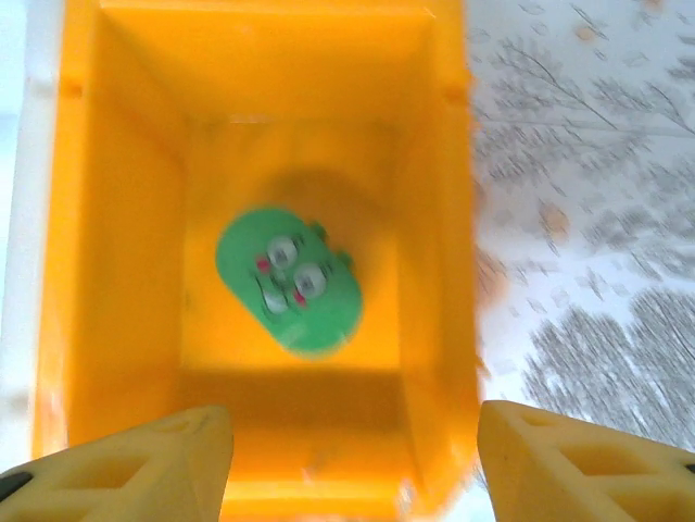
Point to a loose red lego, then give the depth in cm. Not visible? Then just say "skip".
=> skip
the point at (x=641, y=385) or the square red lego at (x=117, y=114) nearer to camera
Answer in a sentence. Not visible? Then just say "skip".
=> skip
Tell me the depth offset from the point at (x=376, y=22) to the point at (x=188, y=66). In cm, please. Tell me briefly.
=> About 2.1 centimeters.
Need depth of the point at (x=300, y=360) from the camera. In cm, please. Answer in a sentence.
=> It's 18.9 centimeters away.
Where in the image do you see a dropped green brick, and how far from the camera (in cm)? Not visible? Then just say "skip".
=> (x=292, y=283), 15.8 centimeters
